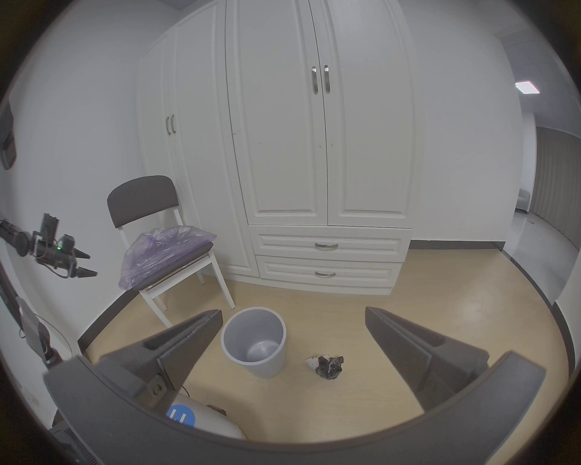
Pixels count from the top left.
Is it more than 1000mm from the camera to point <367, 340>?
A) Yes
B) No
B
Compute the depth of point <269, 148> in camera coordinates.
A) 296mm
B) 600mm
B
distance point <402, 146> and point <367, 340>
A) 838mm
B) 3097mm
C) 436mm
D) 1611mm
A
